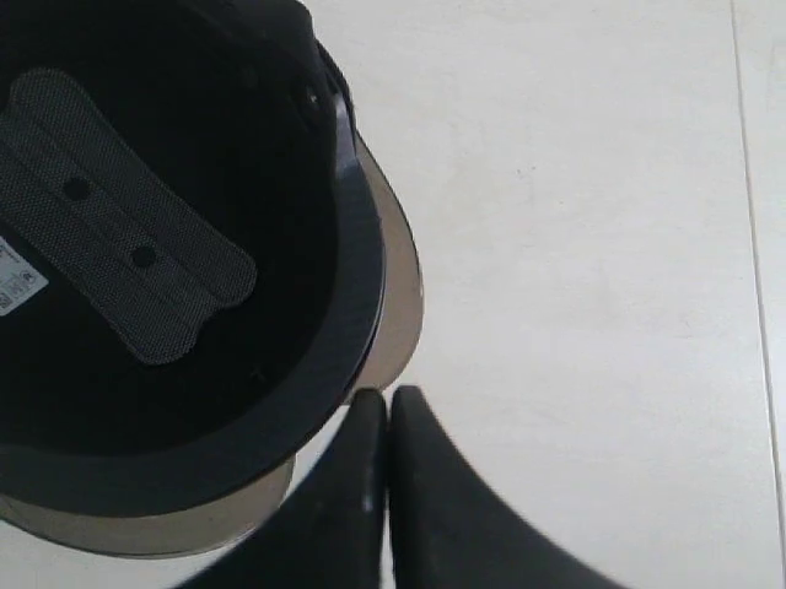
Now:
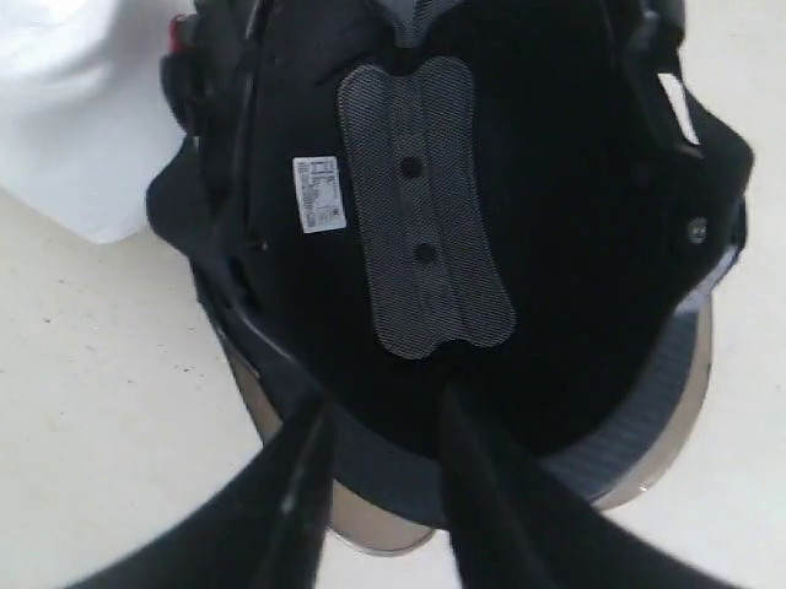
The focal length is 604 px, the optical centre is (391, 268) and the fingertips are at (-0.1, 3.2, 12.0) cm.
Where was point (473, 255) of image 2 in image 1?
[187, 228]
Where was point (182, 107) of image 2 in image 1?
out of view
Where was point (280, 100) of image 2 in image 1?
out of view
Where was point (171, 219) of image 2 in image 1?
out of view
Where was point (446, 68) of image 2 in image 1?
[36, 81]
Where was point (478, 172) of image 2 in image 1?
[142, 153]
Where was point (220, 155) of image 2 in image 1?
out of view
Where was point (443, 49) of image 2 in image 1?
[19, 66]
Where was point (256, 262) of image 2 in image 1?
out of view
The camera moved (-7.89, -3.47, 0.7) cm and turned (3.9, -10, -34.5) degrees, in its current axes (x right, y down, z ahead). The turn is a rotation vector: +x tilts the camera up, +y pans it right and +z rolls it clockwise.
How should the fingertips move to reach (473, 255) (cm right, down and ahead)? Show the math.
Same point in image 1: (187, 228)
Lens distortion: small
Without the rotation = (187, 228) rotated by (-3.9, 10, 34.5) degrees = (338, 194)
Shift in x = 338 − 473 = -135 px
Pixels from centre = 338 − 391 = -53 px
Depth = (focal length × move right − pixels from centre × move ahead) / shift = (604 × (-7.89) − (-53) × 0.7) / (-135) = (-4765.56 − (-37.1)) / (-135) = -4728.46 / (-135) = 35.0 cm
Right of the camera = (x − centre x) × depth / focal length = (473 − 391) × 35.0 / 604 = 4.8 cm
Down from the camera = (y − centre y) × depth / focal length = (255 − 268) × 35.0 / 604 = -0.8 cm
From the fingertips = (right, down, depth) − fingertips = (4.8, -0.8, 35.0) − (-0.1, 3.2, 12.0) = (4.9, -4.0, 23.0) cm
If I closed now, would that point be between the fingertips? no
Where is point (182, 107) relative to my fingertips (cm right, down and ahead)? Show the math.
Same point in image 1: out of view, so can't triangulate
Depth ≈ 23.6 cm
Right of the camera = (x − centre x) × depth / focal length = (182 − 391) × 23.6 / 604 = -8.2 cm
Down from the camera = (y − centre y) × depth / focal length = (107 − 268) × 23.6 / 604 = -6.3 cm
From the fingertips = (right, down, depth) − fingertips = (-8.2, -6.3, 23.6) − (-0.1, 3.2, 12.0) = (-8.1, -9.5, 11.6) cm
If I closed now, would that point be between the fingertips? no
